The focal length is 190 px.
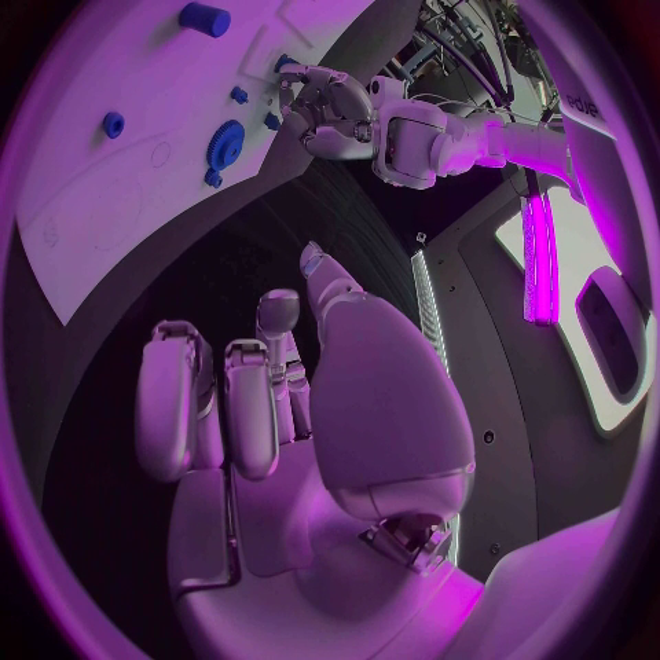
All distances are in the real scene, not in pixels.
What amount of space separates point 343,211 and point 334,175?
57.8 centimetres

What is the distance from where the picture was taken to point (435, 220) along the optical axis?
2.455m

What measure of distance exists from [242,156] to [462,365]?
190.9cm

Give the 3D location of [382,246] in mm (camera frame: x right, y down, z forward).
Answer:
(716, -818, 2138)

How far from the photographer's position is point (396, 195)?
7.876 feet

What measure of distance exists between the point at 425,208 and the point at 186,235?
10.235 feet

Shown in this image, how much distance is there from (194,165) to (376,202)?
9.485 ft

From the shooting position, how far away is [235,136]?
0.571 feet

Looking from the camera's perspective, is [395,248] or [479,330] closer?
[479,330]

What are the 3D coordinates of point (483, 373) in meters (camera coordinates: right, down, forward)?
(1.359, 0.303, 1.229)

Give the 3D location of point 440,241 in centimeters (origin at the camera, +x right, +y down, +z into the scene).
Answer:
(181.4, -110.6, 244.7)

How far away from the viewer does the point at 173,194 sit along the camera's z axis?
0.522ft

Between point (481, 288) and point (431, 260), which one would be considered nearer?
point (481, 288)

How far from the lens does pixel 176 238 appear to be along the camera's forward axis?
22.9 cm

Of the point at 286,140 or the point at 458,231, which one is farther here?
the point at 458,231

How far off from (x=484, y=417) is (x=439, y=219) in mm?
2449

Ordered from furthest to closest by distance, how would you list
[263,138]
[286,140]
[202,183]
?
[286,140] > [263,138] > [202,183]

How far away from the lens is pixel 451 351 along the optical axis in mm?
1586

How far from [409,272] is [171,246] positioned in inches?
109.40

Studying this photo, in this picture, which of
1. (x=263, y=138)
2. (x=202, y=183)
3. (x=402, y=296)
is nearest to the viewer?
(x=202, y=183)

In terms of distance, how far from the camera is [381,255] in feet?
6.646

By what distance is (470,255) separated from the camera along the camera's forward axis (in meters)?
1.856

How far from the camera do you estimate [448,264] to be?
2.120 metres
